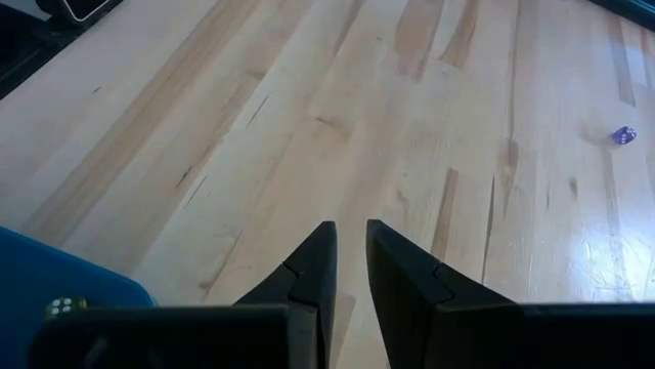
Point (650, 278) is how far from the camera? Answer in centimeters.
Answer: 28.7 centimeters
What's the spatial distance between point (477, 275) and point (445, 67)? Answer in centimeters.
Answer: 21.7 centimeters
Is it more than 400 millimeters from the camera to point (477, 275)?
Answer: no
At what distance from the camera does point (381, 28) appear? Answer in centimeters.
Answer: 35.4 centimeters
